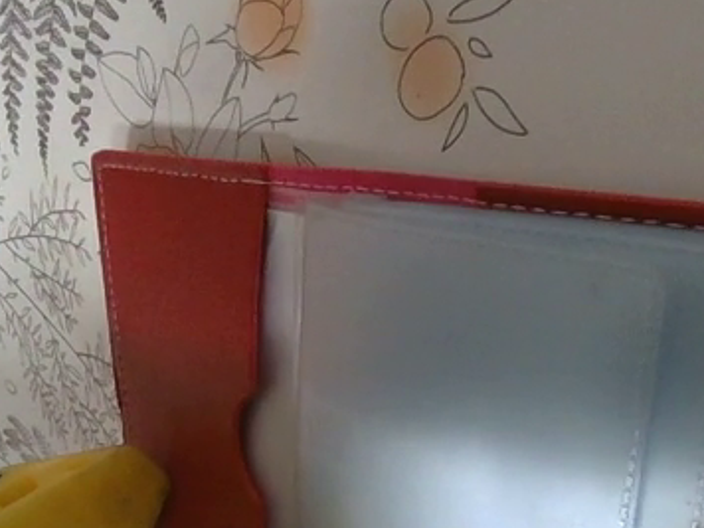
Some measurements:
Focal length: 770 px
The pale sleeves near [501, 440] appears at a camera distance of 0.106 metres.
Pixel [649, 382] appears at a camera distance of 0.091 metres.
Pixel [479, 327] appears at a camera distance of 0.107 metres.
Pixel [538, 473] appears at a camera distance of 0.102 metres.
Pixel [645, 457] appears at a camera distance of 0.092 metres.
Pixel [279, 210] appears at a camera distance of 0.136 metres.
